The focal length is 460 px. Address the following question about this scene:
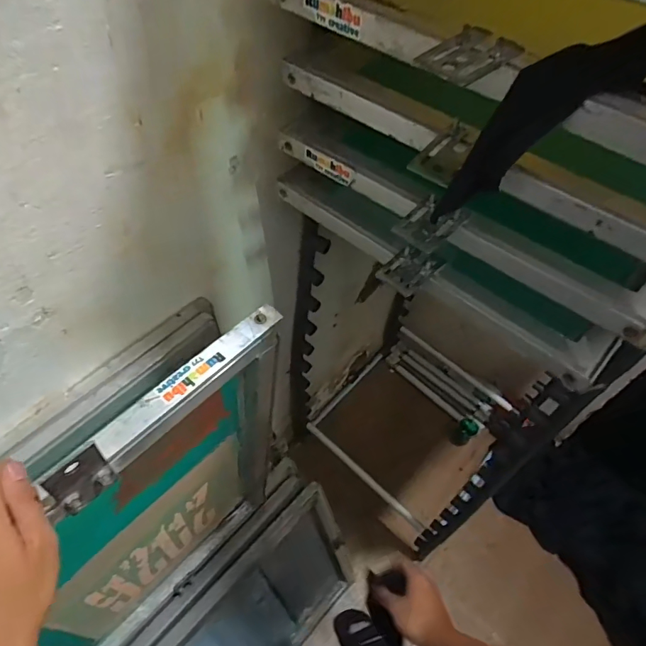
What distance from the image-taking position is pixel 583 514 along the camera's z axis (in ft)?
4.62

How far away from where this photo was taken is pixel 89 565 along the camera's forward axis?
52.6 centimetres

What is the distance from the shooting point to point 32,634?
27.4 cm

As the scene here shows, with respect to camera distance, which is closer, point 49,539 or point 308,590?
point 49,539

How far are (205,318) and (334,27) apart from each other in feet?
1.36

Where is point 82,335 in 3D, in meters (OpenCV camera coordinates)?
(-0.317, 0.018, 0.586)

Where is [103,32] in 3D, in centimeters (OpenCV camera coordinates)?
(-19.8, -25.7, 42.3)

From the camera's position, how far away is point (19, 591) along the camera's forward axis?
0.904 ft

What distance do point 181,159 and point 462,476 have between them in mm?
1414

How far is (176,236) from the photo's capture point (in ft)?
2.07

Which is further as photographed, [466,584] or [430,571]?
[466,584]

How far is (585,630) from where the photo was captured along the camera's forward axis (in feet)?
4.35

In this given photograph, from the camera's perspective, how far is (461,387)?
64.03 inches

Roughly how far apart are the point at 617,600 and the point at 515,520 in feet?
1.04

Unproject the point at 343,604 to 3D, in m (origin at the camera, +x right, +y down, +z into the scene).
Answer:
(0.058, 0.799, 1.248)

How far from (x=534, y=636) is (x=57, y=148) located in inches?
69.37

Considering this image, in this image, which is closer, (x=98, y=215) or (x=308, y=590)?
(x=98, y=215)

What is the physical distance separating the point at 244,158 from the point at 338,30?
23.3 centimetres

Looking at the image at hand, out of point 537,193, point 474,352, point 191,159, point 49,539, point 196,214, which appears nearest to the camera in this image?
point 49,539

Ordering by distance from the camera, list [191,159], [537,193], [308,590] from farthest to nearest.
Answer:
[308,590] → [191,159] → [537,193]

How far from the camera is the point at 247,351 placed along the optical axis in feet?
1.42

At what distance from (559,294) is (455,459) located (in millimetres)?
1282

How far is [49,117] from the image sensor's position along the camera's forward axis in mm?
423
